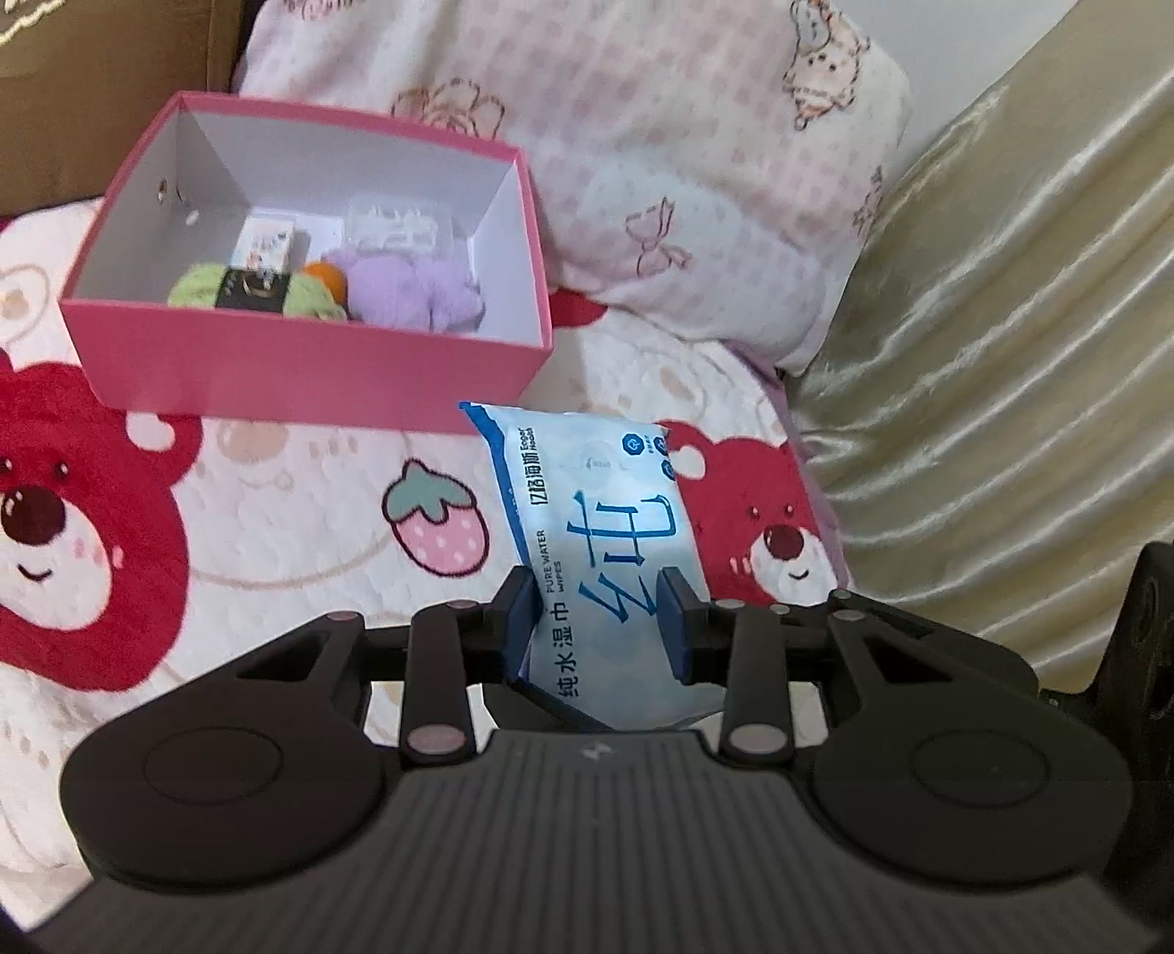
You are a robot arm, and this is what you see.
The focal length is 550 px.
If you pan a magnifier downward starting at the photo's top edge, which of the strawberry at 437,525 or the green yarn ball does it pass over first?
the green yarn ball
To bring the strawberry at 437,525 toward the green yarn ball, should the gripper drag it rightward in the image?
no
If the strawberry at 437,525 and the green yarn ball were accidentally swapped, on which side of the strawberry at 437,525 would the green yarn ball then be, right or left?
right
